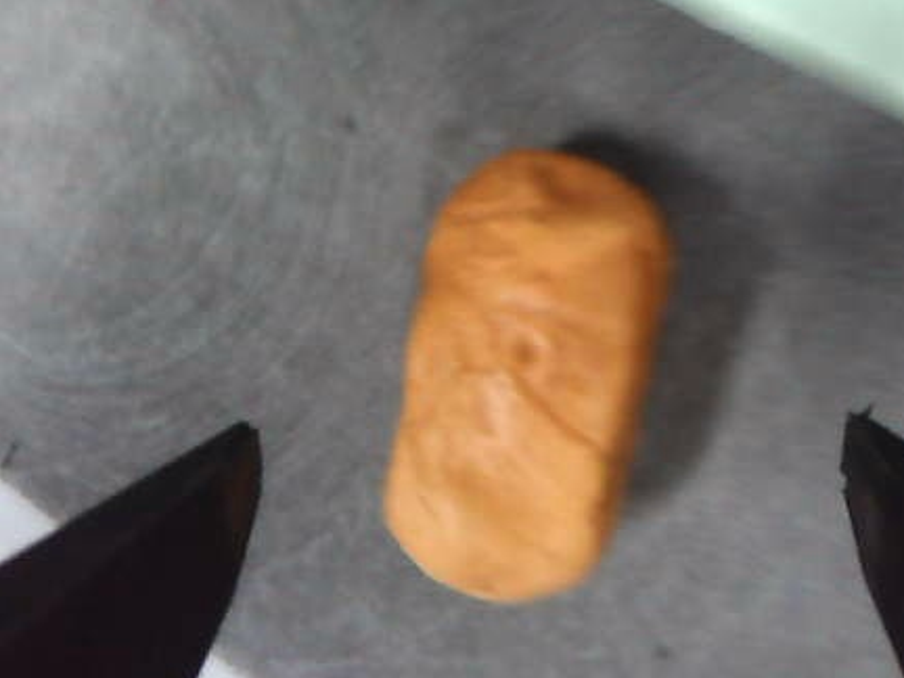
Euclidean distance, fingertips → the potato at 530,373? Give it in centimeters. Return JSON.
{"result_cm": 5.7}

